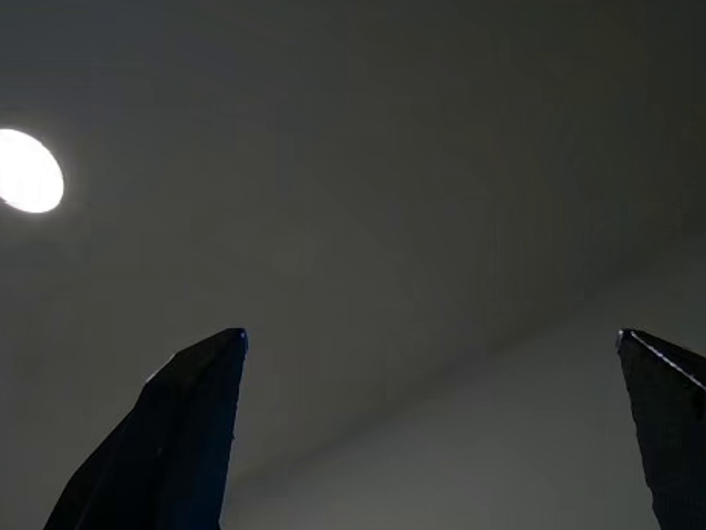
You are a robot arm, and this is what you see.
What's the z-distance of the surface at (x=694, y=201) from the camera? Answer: approx. 870 millimetres
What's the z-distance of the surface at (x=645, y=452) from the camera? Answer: approx. 99 millimetres
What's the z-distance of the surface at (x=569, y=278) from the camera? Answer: approx. 916 millimetres
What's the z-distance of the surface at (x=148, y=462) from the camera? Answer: approx. 73 millimetres
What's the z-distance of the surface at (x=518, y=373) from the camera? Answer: approx. 917 millimetres
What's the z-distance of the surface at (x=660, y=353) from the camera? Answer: approx. 97 millimetres
